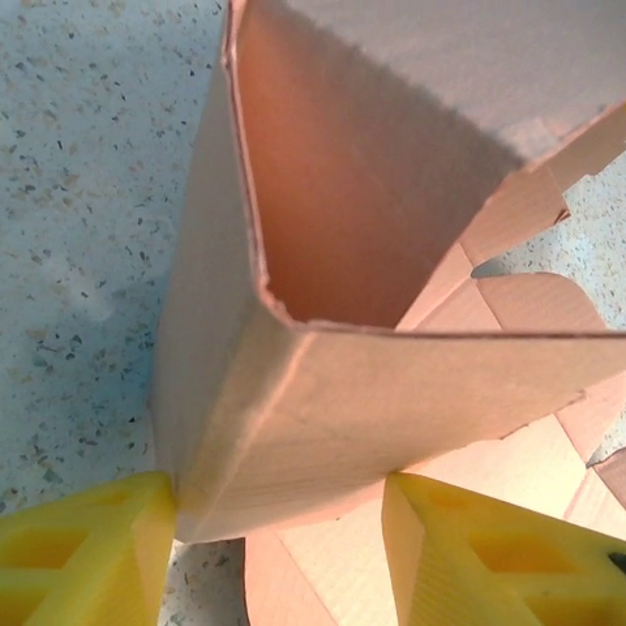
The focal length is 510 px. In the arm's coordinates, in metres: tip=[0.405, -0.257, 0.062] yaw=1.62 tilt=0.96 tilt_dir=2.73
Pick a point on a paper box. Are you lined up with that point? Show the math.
Paper box: at (377, 133)
Going straight down, the gripper lands at: (278, 498)
Error right in the picture ≈ -0.018 m, ignoring height (the point only appears right of the landing spot because of the viewpoint)
Error up in the picture ≈ 0.038 m
Picture right, in the arm's axes = (cos(yaw), sin(yaw)) = (cos(1.62), sin(1.62)) = (-0.049, 0.999)
Picture up, in the arm's axes = (-sin(yaw), cos(yaw)) = (-0.999, -0.049)
Move = error right × picture right + error up × picture up = -0.018 × (-0.049, 0.999) + 0.038 × (-0.999, -0.049) = (-0.037, -0.020) m
New position = tip + move = (0.405, -0.257) + (-0.037, -0.020) = (0.368, -0.277) m
Distance to move = √((-0.037)² + (-0.020)²) = 0.042 m
Lined up (within 0.02 m)? 0.042 ≥ 0.02, so no
